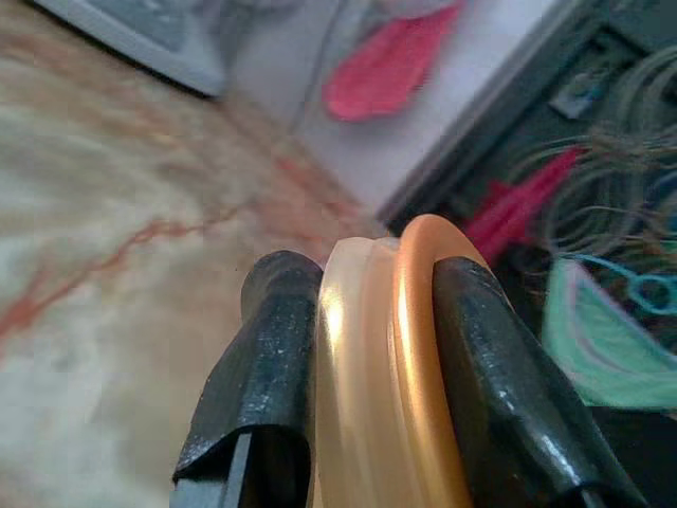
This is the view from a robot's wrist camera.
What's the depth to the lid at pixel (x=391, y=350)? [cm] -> 8
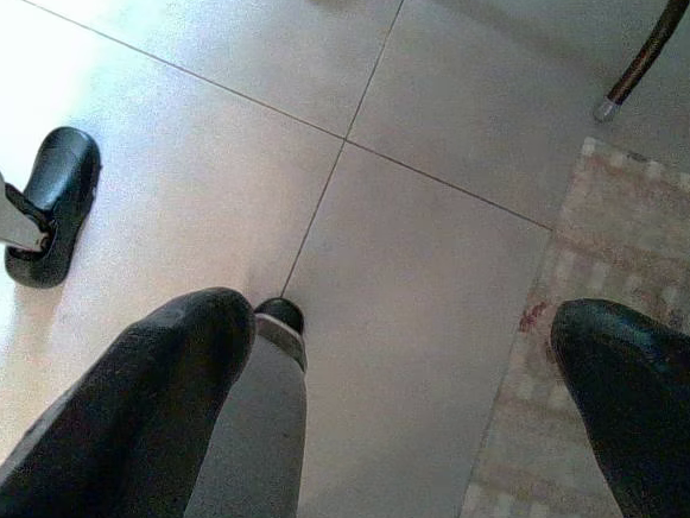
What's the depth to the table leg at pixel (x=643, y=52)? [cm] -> 57
